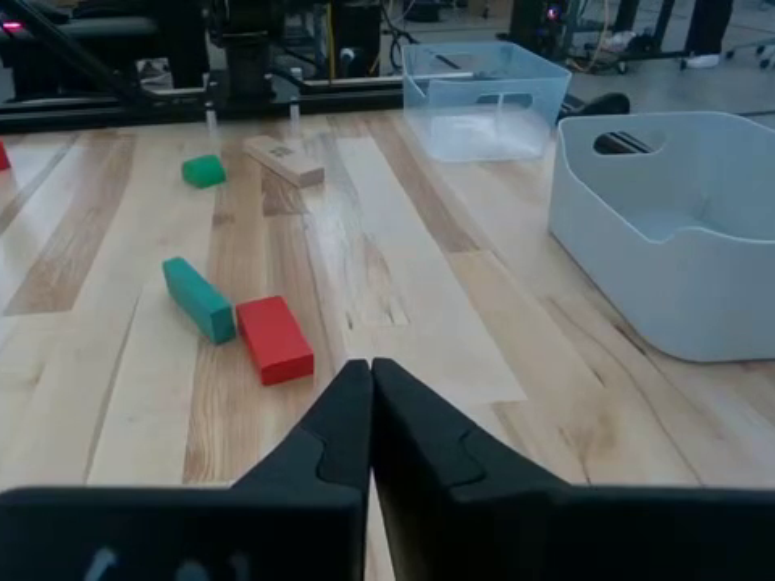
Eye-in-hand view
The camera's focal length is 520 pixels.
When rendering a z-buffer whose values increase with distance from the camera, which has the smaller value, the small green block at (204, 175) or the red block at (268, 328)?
the red block
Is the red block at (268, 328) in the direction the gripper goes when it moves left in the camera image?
yes
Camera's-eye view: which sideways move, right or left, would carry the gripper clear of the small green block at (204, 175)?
right
